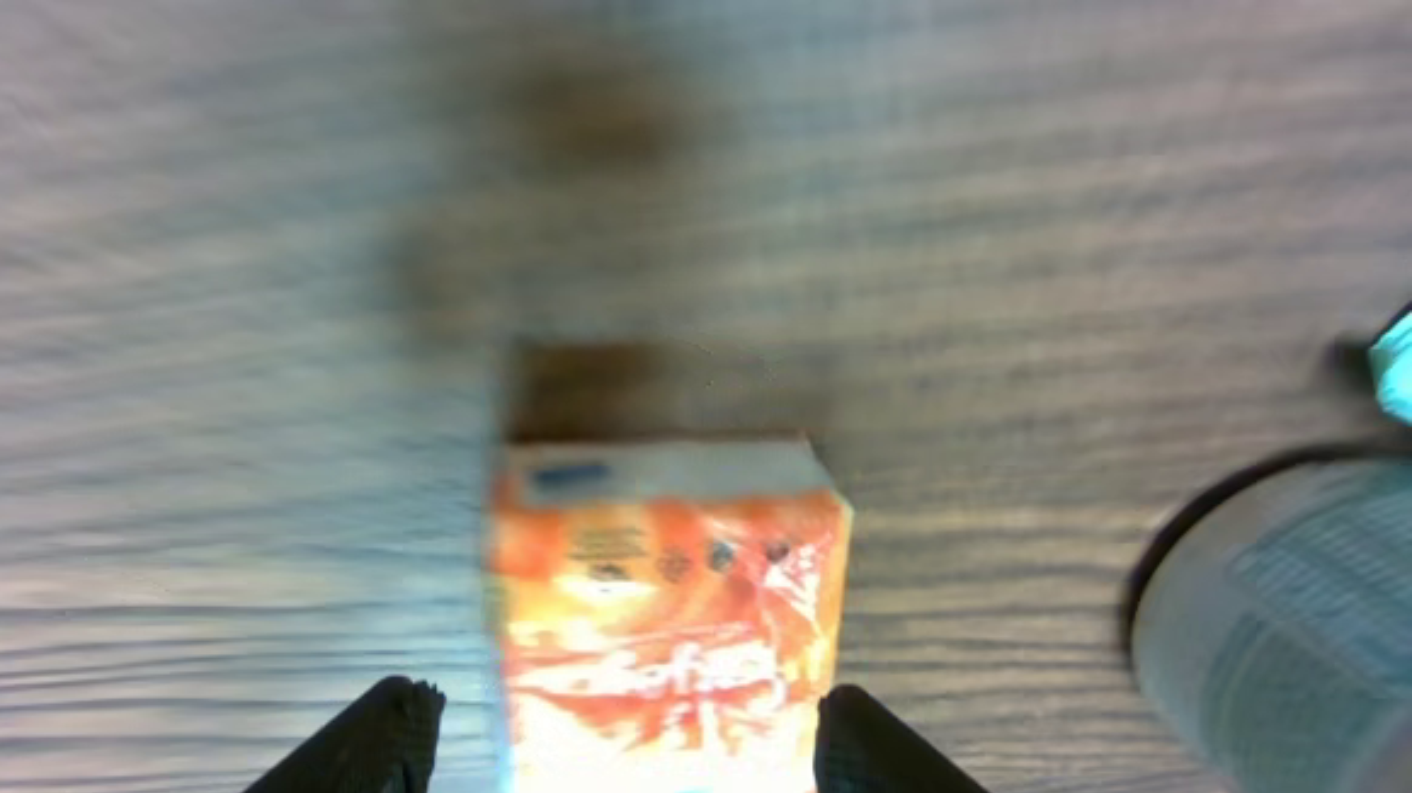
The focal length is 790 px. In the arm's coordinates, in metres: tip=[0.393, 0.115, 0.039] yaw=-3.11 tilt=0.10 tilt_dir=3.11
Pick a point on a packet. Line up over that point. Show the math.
Packet: at (665, 558)
Spot straight below the gripper: (615, 628)
Error right in the image ≈ 0.007 m
Error up in the image ≈ 0.010 m
Image right, in the arm's axes = (cos(yaw), sin(yaw)) = (cos(-3.11), sin(-3.11)) = (-1.000, -0.032)
Image up, in the arm's axes = (-sin(yaw), cos(yaw)) = (0.032, -1.000)
Move = error right * image right + error up * image up = 0.007 * (-1.000, -0.032) + 0.010 * (0.032, -1.000) = (-0.007, -0.010) m
New position = tip + move = (0.393, 0.115) + (-0.007, -0.010) = (0.386, 0.105) m
Distance to move = sqrt((-0.007)^2 + (-0.010)^2) = 0.012 m
Lined up already (within 0.02 m)? 0.012 < 0.02, so yes
